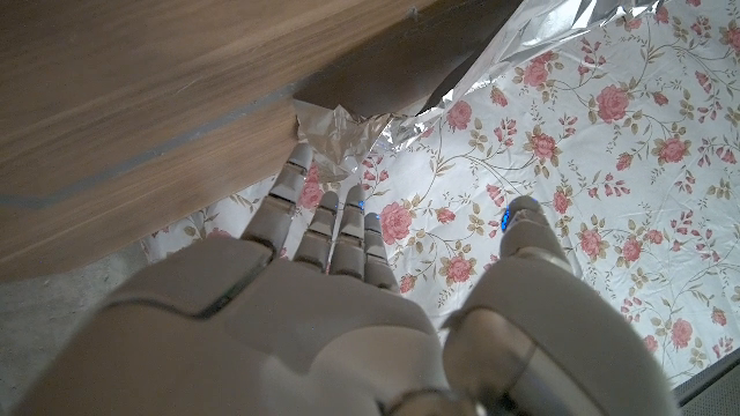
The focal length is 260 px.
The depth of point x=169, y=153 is 28.4 centimetres.
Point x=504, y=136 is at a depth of 59.8 centimetres.
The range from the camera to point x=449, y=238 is 59.7 centimetres.
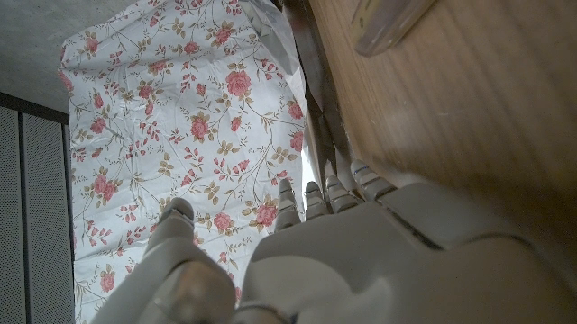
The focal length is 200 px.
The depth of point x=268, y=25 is 34.4 centimetres.
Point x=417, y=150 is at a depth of 12.2 centimetres.
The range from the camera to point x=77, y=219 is 66.2 centimetres.
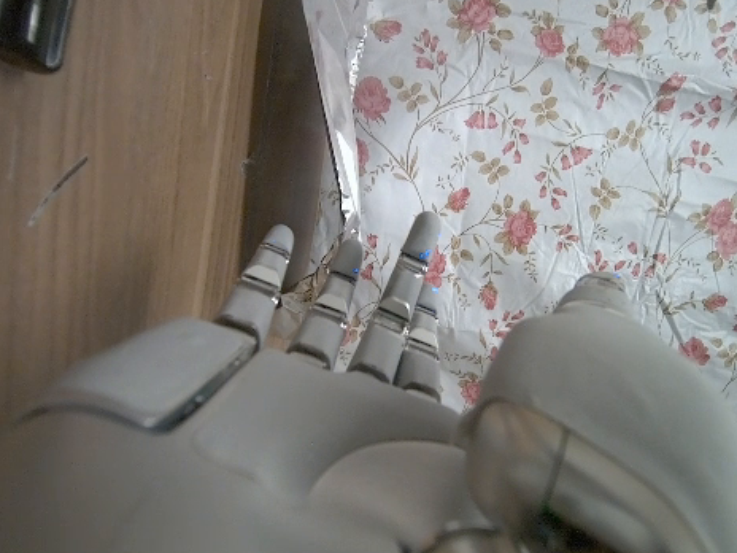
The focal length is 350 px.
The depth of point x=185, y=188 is 24.6 centimetres.
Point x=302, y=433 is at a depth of 6.4 centimetres.
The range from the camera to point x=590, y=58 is 57.1 centimetres.
